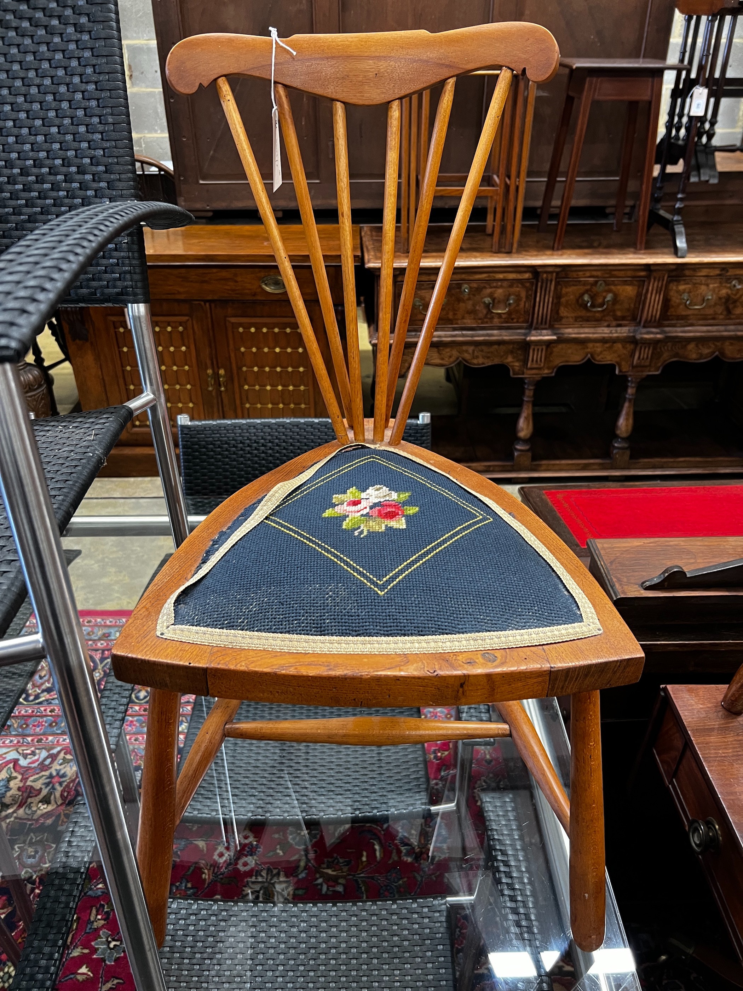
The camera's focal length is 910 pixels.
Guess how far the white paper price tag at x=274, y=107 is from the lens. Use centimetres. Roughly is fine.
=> 89 centimetres
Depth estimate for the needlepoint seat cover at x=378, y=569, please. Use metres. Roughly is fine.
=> 0.74 metres
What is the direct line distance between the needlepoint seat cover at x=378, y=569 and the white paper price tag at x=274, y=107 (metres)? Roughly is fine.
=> 0.48 metres
